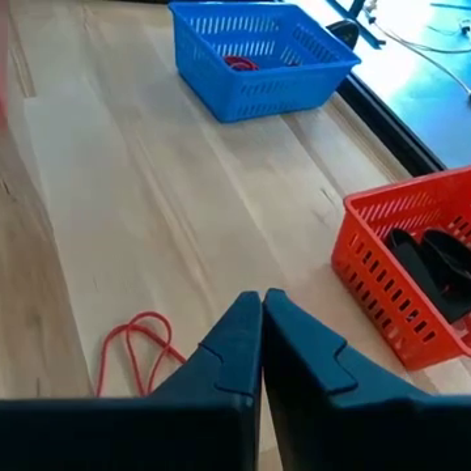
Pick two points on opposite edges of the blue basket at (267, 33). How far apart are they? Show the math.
Real span ≈ 16.4 cm
Edges: (177, 62), (356, 62)
Apparent span = 356 − 177 = 179 px
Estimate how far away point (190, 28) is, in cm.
35.4
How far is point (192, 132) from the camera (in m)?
0.355
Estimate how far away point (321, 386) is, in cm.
6.1
